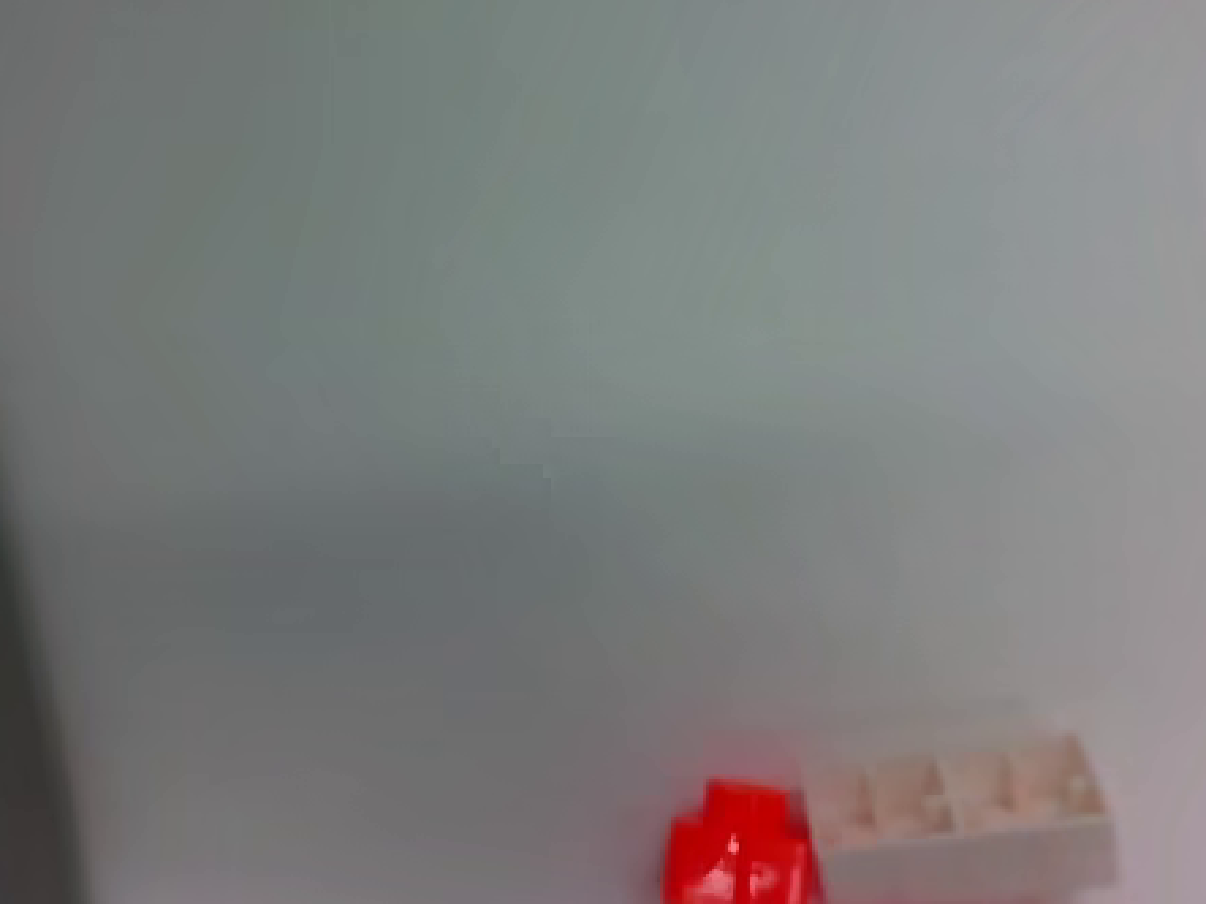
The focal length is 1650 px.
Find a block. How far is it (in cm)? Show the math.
Position in the image: (892, 842)
Opposite edges: (816, 848), (1106, 804)
Size in the image = √((1106 - 816)² + (848 - 804)²) = 293 px
Physical size ≈ 3.0 cm
Distance = focal length · physical size / size in the image = 1650 · 3.0 / 293 = 16.9 cm
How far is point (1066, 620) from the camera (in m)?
0.194
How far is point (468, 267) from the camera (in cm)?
21.8
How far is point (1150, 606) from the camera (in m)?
0.192
